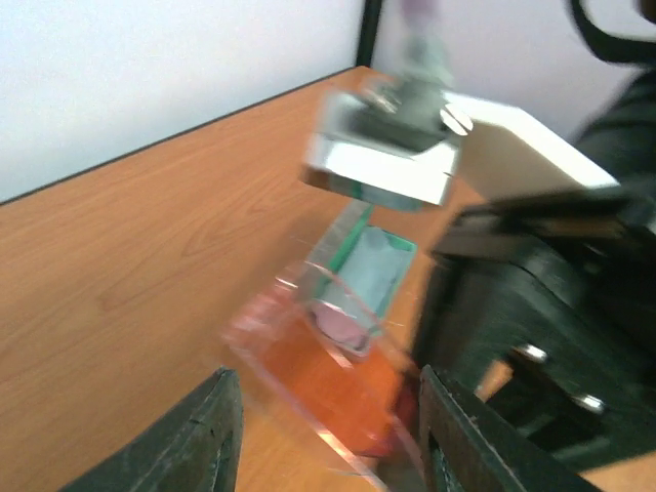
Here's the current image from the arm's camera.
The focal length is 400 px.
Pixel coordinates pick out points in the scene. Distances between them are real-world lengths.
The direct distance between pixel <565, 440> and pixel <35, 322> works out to 0.399 m.
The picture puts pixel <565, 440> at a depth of 0.115 m.
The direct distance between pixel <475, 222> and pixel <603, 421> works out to 0.072 m.
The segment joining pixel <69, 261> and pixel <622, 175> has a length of 0.447 m.
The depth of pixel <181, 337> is 0.354 m.
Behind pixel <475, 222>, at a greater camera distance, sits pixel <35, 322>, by 0.200 m.
